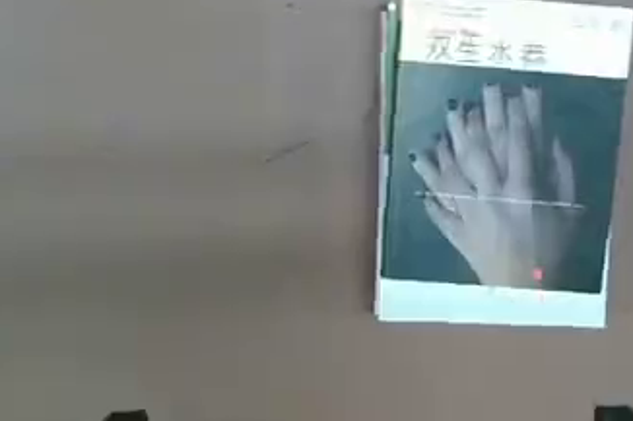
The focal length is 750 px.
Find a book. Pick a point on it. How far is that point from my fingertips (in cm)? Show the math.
Where the fingertips would meet: pixel (378, 412), depth ≈ 15.6 cm
Book: pixel (501, 88), depth ≈ 53.8 cm
Ahead = object depth - fingertip depth = 53.8 - 15.6 = 38.2 cm
Right of the fingertips ≈ 6.7 cm
Down from the fingertips ≈ -9.8 cm
Total distance = √(ahead² + right² + down²) = √(38.2² + 6.7² + (-9.8)²) = 40.0 cm
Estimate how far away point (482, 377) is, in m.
0.62
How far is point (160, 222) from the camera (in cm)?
58.7
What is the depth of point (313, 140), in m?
0.59
